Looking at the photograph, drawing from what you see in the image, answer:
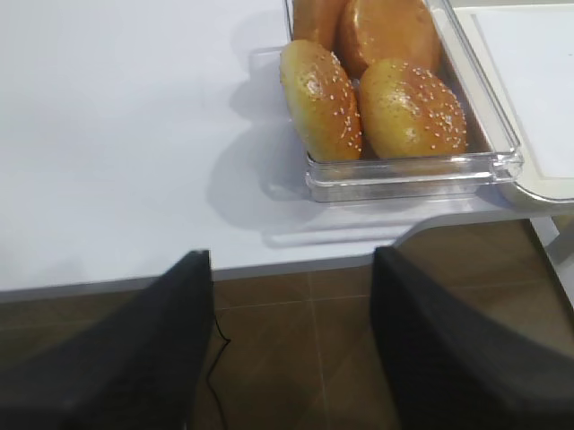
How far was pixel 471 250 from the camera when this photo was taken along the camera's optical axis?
1195mm

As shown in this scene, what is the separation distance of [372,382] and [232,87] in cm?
85.9

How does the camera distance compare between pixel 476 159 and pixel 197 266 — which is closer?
pixel 197 266

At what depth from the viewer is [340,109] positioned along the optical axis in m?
0.262

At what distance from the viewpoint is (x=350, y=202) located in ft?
0.998

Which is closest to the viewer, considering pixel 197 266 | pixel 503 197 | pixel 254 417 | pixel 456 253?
pixel 197 266

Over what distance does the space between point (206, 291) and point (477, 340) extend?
0.064 m

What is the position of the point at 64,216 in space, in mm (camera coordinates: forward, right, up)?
(299, -151, -15)

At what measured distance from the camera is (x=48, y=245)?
287mm

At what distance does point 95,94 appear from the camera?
364 mm

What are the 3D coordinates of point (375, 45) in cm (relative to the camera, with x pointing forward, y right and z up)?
(31.8, 6.3, 10.8)

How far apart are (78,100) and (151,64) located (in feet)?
0.223

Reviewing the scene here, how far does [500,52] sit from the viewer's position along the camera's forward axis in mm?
400

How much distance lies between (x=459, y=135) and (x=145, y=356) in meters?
0.272

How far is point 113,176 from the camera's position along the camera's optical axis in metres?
0.319

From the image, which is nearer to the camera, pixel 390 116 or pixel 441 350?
pixel 441 350

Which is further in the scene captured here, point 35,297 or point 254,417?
point 254,417

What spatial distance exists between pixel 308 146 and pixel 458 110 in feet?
0.376

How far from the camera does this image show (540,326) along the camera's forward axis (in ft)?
3.545

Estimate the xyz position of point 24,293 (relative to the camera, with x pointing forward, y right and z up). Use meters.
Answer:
(0.272, -0.162, -0.061)

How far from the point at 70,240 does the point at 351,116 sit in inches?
7.79

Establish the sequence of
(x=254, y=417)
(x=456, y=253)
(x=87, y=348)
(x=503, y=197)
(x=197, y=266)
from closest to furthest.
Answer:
(x=87, y=348) → (x=197, y=266) → (x=503, y=197) → (x=254, y=417) → (x=456, y=253)

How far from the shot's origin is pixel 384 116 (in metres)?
0.284
